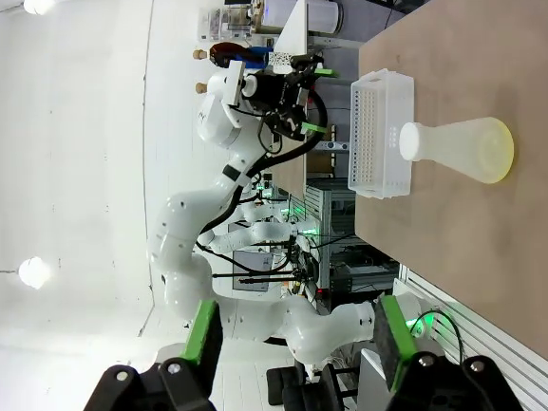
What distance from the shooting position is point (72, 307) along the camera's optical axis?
460.5 cm

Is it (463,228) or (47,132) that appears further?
(47,132)

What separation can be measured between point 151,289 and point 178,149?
2160 millimetres

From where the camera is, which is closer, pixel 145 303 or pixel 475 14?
pixel 475 14

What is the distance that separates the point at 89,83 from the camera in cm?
444.5

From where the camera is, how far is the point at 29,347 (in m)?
3.401

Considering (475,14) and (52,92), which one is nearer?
(475,14)

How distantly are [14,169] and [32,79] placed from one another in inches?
57.07

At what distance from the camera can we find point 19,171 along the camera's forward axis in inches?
172.10

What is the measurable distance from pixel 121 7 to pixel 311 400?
568.3 centimetres

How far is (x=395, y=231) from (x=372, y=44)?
536 mm

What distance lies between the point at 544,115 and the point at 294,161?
1697 millimetres

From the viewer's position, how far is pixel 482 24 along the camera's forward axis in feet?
1.475

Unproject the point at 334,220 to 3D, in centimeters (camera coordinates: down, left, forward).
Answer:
(9.7, -39.0, 218.7)

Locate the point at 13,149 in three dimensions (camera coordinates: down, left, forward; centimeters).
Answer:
(-92.4, 413.3, 431.1)

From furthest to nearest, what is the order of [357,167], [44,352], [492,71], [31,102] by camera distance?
1. [31,102]
2. [44,352]
3. [357,167]
4. [492,71]

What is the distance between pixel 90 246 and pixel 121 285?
2.497 feet

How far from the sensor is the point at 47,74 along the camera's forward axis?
429.0cm

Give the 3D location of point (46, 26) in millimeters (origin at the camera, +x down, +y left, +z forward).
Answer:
(-2927, 3700, 4153)

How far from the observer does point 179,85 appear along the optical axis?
4.686m

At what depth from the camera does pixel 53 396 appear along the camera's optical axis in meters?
2.705

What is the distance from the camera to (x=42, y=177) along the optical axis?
14.663ft

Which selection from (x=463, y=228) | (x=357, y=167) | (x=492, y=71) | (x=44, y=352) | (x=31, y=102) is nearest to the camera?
(x=492, y=71)
